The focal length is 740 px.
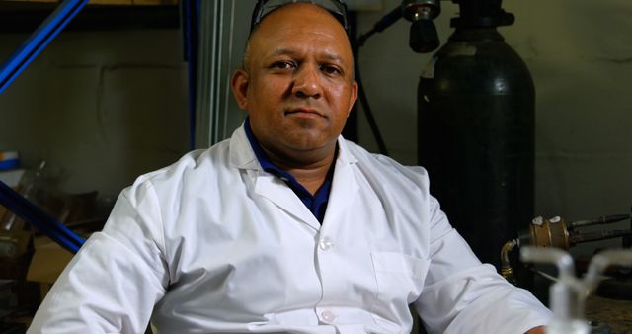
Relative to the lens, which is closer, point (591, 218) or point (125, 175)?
point (591, 218)

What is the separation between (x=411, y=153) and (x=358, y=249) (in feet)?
2.93

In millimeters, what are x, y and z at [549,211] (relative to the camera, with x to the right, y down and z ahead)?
(601, 116, 1898)

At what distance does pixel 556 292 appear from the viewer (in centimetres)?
43

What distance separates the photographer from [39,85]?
8.30ft

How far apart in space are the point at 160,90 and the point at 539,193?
1215mm

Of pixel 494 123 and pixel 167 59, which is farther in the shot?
pixel 167 59

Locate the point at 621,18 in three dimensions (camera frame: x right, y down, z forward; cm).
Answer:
(72, -35, 173)

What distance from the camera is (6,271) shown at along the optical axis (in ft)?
6.31

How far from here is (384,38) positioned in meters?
2.04

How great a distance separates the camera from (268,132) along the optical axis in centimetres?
122

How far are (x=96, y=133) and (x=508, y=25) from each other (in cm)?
144

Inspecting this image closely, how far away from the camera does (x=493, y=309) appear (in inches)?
46.9

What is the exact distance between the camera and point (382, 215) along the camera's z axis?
1.28 meters

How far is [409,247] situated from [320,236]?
0.18 m

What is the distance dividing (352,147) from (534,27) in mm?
737

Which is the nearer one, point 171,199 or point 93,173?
point 171,199

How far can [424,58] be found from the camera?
6.55 feet

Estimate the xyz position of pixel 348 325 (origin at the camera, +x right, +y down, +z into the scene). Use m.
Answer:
(0.05, 0.25, 1.16)

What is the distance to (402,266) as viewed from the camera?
1.24 meters

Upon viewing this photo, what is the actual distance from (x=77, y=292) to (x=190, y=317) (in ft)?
0.64

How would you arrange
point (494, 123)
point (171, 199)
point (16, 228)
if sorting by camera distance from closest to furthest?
1. point (171, 199)
2. point (494, 123)
3. point (16, 228)

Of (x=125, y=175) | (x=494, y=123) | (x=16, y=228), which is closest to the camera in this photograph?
(x=494, y=123)
